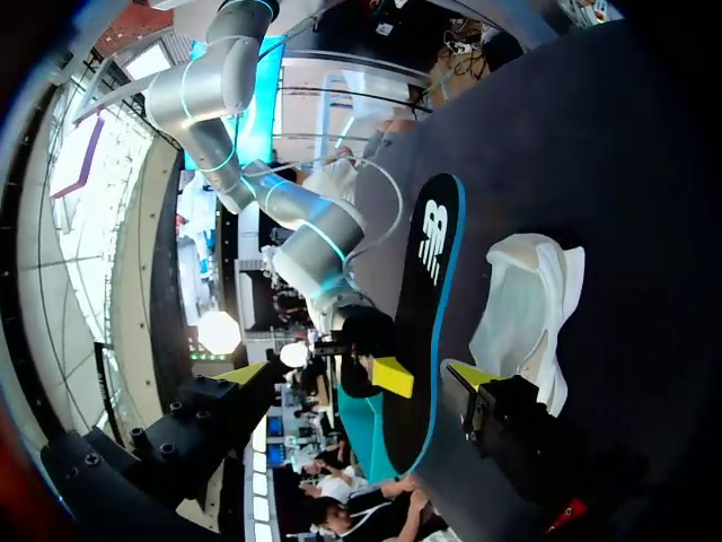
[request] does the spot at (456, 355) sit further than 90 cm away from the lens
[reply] no
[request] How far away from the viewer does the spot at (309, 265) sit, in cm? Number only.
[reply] 41.3
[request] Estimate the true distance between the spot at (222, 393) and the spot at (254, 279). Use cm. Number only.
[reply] 612.1
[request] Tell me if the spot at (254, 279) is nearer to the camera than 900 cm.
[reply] yes
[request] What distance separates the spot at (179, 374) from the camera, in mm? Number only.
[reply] 4489
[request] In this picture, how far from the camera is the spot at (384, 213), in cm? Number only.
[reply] 72.7
